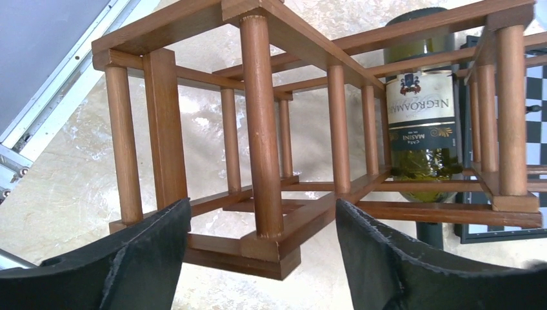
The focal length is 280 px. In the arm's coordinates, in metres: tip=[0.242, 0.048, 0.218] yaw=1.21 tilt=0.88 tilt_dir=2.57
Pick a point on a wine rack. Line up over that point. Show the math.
Wine rack: pixel (260, 254)
Going straight down, the gripper lands at: (262, 203)
Gap right in the picture ≈ -0.008 m
Gap up in the picture ≈ -0.017 m
Picture right, in the arm's axes = (cos(yaw), sin(yaw)) = (cos(1.21), sin(1.21)) = (0.353, 0.936)
Picture up, in the arm's axes = (-sin(yaw), cos(yaw)) = (-0.936, 0.353)
Move = gap right × picture right + gap up × picture up = -0.008 × (0.353, 0.936) + (-0.017) × (-0.936, 0.353) = (0.013, -0.013) m
Target = tip + move = (0.242, 0.048) + (0.013, -0.013) = (0.255, 0.035) m
Length of the move = √(0.013² + (-0.013)²) = 0.018 m
Lined up before moving (within 0.02 m)? 0.018 < 0.02, so yes
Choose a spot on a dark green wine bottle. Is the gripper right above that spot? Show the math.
Dark green wine bottle: pixel (422, 106)
Going straight down, the gripper lands at: (262, 203)
Gap right in the picture ≈ 0.192 m
Gap up in the picture ≈ 0.081 m
Picture right, in the arm's axes = (cos(yaw), sin(yaw)) = (cos(1.21), sin(1.21)) = (0.353, 0.936)
Picture up, in the arm's axes = (-sin(yaw), cos(yaw)) = (-0.936, 0.353)
Move = gap right × picture right + gap up × picture up = 0.192 × (0.353, 0.936) + 0.081 × (-0.936, 0.353) = (-0.008, 0.208) m
Target = tip + move = (0.242, 0.048) + (-0.008, 0.208) = (0.234, 0.256) m
Length of the move = √((-0.008)² + 0.208²) = 0.208 m
Lined up (within 0.02 m)? 0.208 ≥ 0.02, so no
